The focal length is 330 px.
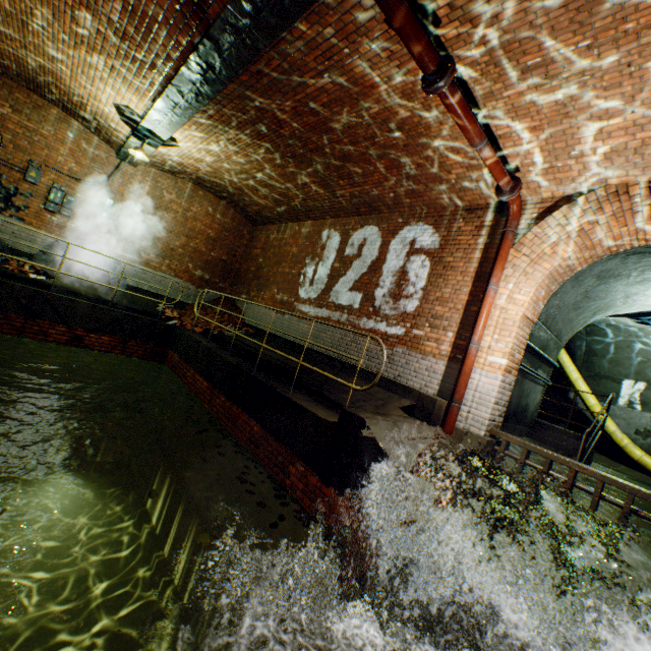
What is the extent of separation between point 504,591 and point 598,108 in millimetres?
5330

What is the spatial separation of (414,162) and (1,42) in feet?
29.2

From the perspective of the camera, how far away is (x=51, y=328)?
8.02m

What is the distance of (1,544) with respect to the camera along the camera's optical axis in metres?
6.67

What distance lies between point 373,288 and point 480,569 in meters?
5.62

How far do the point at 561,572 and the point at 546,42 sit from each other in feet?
17.5

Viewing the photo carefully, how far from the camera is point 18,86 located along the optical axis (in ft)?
27.8

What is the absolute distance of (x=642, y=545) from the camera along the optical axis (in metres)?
4.30

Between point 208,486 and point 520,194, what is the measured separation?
7826 millimetres

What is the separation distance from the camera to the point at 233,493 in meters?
5.66

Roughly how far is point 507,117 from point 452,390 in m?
4.15

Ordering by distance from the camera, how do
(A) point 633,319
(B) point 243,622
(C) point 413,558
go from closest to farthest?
(C) point 413,558
(B) point 243,622
(A) point 633,319

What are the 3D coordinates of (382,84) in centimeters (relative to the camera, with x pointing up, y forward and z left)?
(342, 462, -82)

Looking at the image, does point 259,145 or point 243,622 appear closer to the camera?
point 243,622

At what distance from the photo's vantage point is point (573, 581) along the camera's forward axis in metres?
3.00

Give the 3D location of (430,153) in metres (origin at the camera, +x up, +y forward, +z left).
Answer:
(3.03, 5.71, -1.85)

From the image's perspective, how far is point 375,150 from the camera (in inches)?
244

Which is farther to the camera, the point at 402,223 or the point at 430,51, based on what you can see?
the point at 402,223

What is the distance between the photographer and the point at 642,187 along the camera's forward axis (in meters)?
4.45

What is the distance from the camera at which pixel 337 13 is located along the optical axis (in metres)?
3.60

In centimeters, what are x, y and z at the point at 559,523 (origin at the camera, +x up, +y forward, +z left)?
(-249, 409, -295)

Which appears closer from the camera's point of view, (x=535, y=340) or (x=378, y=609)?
(x=378, y=609)

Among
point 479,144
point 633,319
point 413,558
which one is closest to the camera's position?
point 413,558
